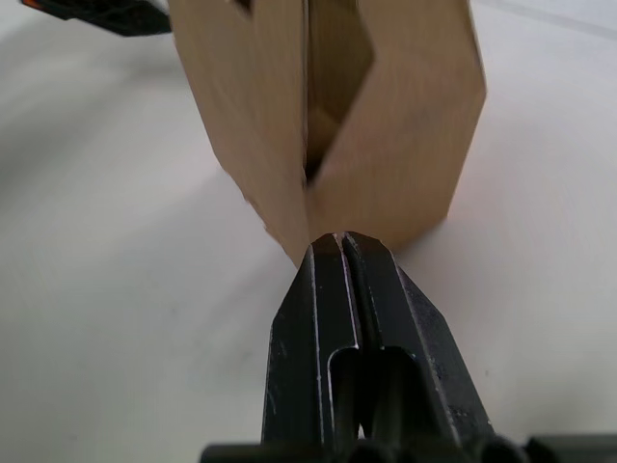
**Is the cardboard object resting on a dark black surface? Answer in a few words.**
No, the surface is whitish.

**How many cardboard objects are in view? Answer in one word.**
One

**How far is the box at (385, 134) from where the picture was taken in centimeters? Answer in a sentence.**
The depth is 10.2cm.

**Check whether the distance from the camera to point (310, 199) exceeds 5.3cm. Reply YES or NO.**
YES

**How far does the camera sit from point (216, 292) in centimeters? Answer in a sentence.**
It's 15.8cm away.

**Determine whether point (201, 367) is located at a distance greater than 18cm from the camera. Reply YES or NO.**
NO

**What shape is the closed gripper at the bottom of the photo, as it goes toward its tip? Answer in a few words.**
Tapered, narrowing toward the tip

